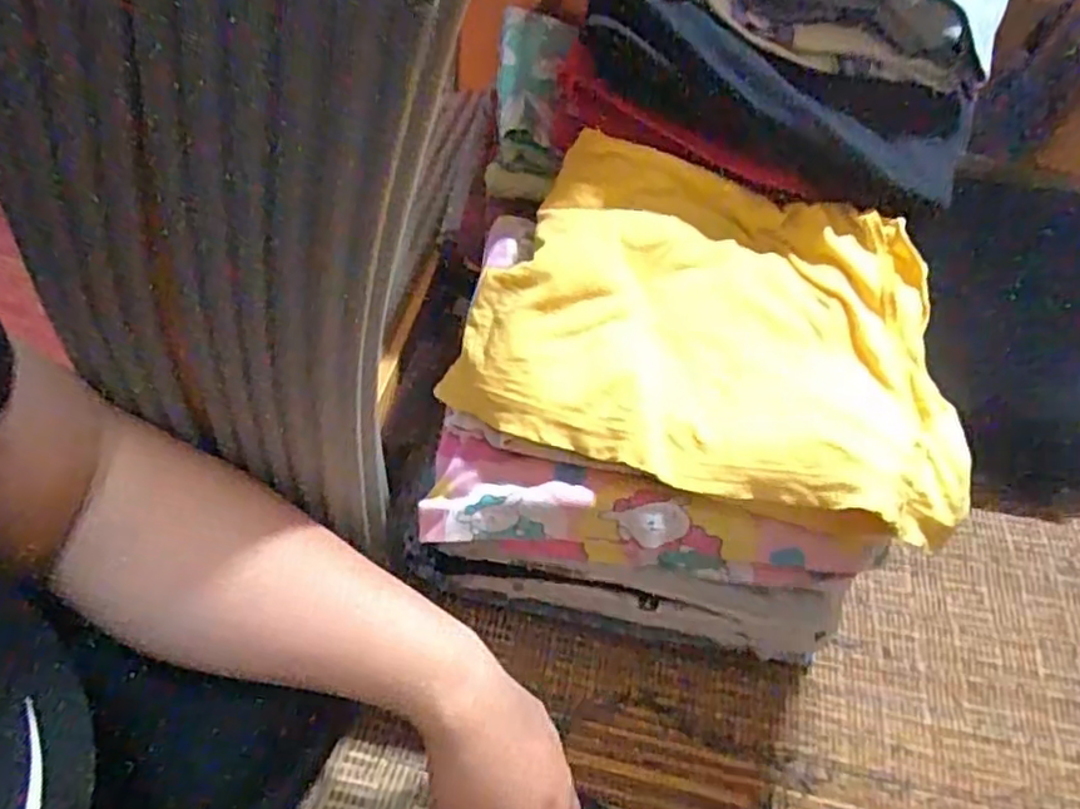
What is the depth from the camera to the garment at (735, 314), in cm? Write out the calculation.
Edges: (468, 314), (972, 461)
True size parallel to the image plane ≈ 28.4 cm
Size in the image = √((972 − 468)² + (461 − 314)²) = 525 px
Focal length ≈ 760 px
Depth = focal length × true size ÷ size in the image = 760 × 28.4 ÷ 525 = 41.1 cm
